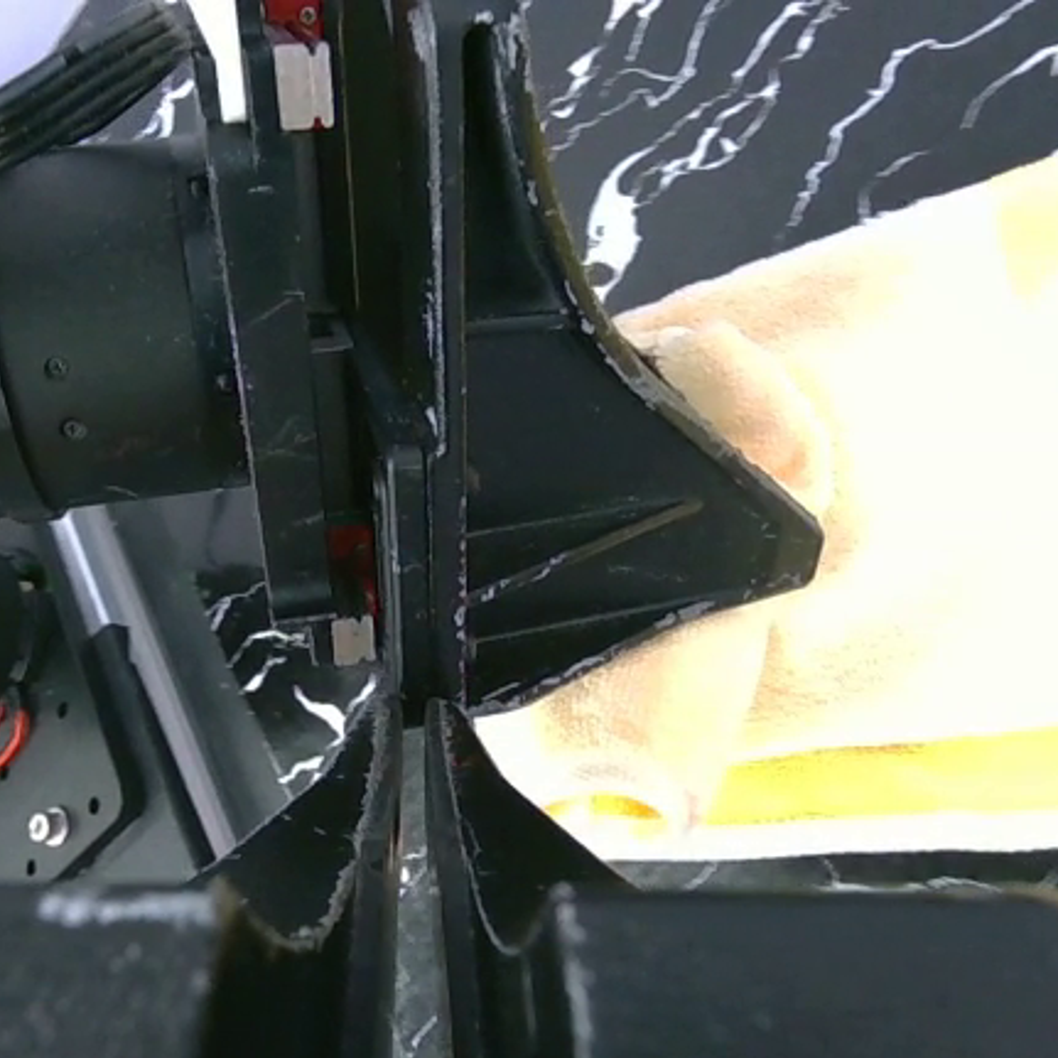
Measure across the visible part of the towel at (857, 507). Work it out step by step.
Real size ~ 11.4 cm
Opposite edges: (799, 249), (911, 745)
Apparent size = sqrt((911 - 799)**2 + (745 - 249)**2) = 508 px
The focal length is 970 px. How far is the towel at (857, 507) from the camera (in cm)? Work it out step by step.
Depth = focal length * real size / apparent size = 970 * 11.4 / 508 = 21.8 cm
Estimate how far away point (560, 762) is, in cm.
19.2
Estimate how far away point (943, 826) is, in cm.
18.4
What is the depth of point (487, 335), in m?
0.127
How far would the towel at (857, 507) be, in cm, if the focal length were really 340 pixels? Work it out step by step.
Depth = focal length * real size / apparent size = 340 * 11.4 / 508 = 7.6 cm
